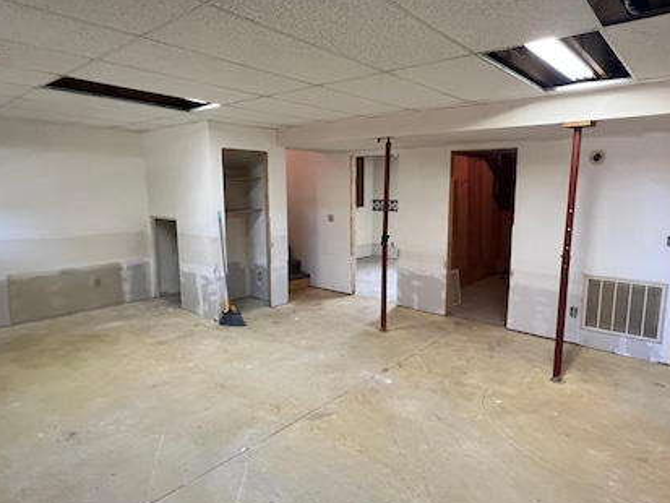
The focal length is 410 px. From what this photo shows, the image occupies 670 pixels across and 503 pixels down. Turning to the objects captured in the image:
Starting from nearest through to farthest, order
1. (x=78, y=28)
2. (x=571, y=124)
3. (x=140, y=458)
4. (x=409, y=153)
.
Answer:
(x=78, y=28), (x=140, y=458), (x=571, y=124), (x=409, y=153)

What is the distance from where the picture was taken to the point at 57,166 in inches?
208

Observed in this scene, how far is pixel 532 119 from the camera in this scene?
3.25m

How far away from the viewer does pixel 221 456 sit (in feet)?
8.37

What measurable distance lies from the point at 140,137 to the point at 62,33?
3965 mm

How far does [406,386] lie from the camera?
3318 mm

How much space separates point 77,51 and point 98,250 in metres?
3.81

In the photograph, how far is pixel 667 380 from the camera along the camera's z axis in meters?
3.28

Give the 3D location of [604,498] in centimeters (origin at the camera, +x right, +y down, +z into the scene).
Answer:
(143, 130, 204)

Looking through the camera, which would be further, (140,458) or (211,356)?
(211,356)

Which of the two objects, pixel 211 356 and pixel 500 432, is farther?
pixel 211 356

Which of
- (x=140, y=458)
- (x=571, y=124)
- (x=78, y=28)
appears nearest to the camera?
(x=78, y=28)

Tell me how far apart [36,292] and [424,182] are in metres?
4.84

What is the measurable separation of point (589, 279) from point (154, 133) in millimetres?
5556

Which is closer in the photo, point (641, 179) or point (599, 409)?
point (599, 409)

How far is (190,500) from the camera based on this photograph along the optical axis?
2215 millimetres

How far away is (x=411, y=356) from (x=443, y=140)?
2375mm

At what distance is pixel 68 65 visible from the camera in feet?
8.92

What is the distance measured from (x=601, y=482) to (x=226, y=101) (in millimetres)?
3868

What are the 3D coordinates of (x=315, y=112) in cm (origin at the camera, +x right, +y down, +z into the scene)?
(-16, -137, 411)

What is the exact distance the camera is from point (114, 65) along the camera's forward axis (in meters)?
2.69

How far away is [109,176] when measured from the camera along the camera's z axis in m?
5.68

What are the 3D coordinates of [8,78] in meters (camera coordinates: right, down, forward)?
(-2.21, -1.19, 3.08)
